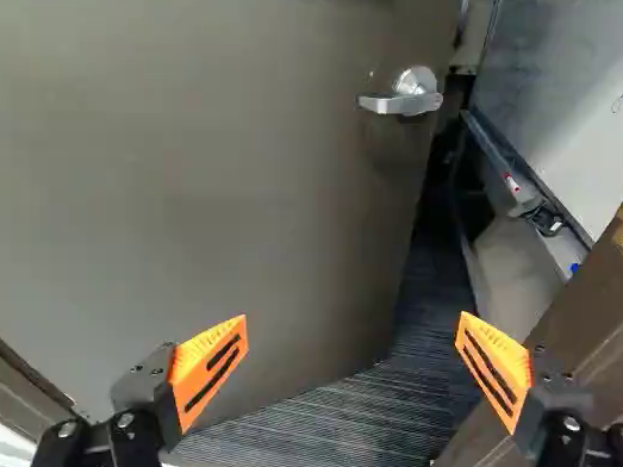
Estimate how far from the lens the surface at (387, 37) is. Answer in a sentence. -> It's 17.6 inches away.
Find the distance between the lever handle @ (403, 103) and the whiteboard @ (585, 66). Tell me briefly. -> approx 25.7 inches
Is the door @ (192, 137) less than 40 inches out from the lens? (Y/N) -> Y
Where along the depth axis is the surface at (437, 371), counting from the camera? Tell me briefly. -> 42.3 inches or so.
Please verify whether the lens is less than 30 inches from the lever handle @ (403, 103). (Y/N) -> Y
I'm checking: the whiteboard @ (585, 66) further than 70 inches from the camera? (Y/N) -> N
